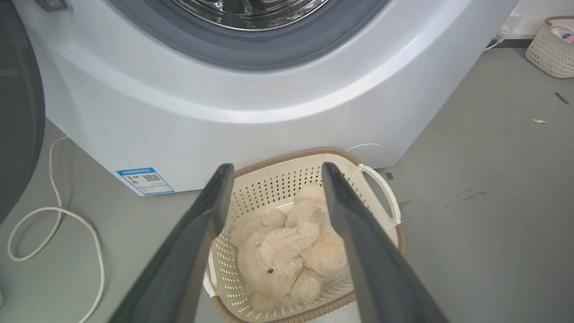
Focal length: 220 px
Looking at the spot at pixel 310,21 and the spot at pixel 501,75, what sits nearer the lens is the spot at pixel 310,21.
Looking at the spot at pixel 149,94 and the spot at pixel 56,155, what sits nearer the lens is the spot at pixel 149,94.
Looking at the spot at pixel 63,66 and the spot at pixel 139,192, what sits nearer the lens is the spot at pixel 63,66.
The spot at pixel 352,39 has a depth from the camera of 27.8 centimeters.
